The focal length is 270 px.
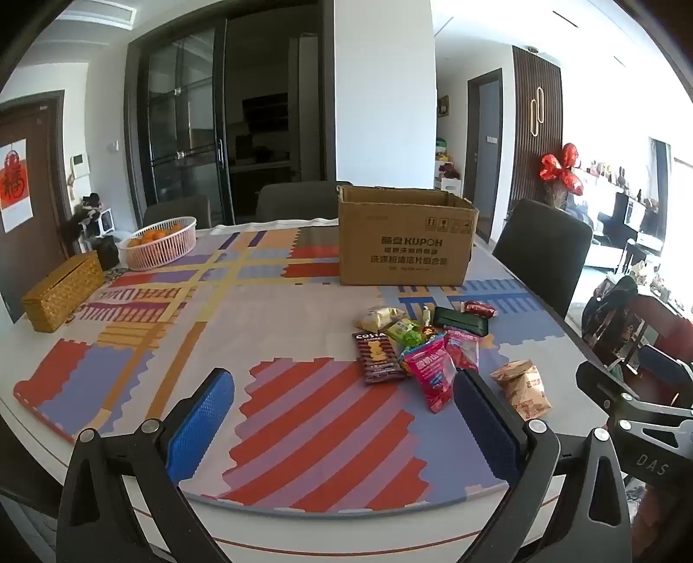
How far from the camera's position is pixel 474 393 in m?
0.085

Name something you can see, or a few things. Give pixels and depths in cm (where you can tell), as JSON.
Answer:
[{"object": "woven box", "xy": [63, 292]}, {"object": "small red pack", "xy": [479, 309], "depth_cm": 37.6}, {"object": "brown Costa pack", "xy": [377, 357], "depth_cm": 30.6}, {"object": "open cardboard box", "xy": [405, 243], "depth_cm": 42.0}, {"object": "green pouch", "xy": [460, 321], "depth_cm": 36.0}]

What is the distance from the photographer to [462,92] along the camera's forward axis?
2.640 m

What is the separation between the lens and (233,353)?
1.073ft

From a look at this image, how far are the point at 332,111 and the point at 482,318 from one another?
1.419m

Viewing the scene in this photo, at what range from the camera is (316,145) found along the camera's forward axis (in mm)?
1480

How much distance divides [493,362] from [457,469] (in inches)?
6.39

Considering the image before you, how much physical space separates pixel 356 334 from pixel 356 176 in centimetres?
134.4

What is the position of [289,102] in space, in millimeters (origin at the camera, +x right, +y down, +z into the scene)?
(-356, -1277, 1408)

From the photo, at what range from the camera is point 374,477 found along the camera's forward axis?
0.190 meters

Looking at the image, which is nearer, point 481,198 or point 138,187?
point 138,187

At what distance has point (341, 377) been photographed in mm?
295

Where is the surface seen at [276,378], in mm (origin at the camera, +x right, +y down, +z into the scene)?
(-78, 98, 293)

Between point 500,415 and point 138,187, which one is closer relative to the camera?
point 500,415

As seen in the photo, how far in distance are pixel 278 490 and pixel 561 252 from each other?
0.929m

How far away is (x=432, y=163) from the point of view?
1.416 m

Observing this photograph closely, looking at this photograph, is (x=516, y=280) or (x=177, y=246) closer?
(x=516, y=280)

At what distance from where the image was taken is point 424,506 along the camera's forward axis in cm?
16.1
